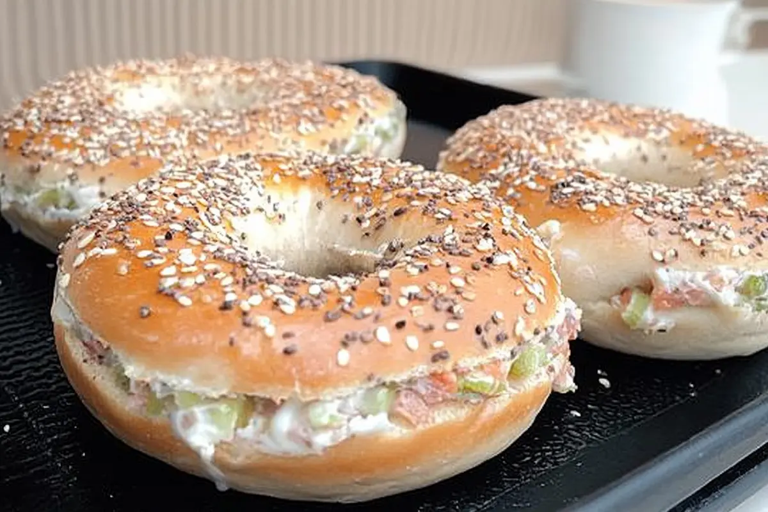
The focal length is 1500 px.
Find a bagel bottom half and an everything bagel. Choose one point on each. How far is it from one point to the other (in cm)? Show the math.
Bagel bottom half: pixel (327, 468), depth ≈ 29.6 cm
Everything bagel: pixel (312, 322), depth ≈ 30.1 cm
Difference across the image ≈ 2.9 cm
Depth difference = 30.1 - 29.6 = 0.5 cm
Straight-line distance = √(difference across the image² + depth difference²) = √(2.9² + 0.5²) = 2.9 cm
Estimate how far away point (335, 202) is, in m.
0.37
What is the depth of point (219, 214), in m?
0.35
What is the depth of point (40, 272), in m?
0.40
